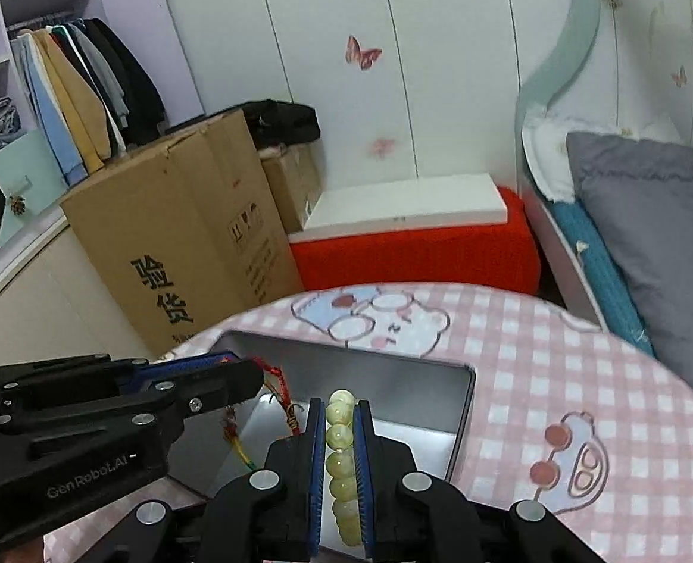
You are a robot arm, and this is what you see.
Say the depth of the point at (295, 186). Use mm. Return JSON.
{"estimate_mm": 1107}
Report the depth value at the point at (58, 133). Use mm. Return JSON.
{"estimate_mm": 741}
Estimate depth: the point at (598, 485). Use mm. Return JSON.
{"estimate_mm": 140}
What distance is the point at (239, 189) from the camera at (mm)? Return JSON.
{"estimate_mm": 832}
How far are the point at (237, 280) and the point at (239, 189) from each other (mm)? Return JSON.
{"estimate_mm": 219}
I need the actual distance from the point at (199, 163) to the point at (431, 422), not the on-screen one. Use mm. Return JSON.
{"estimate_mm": 687}
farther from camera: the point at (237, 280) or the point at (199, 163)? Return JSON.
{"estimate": "point at (237, 280)"}
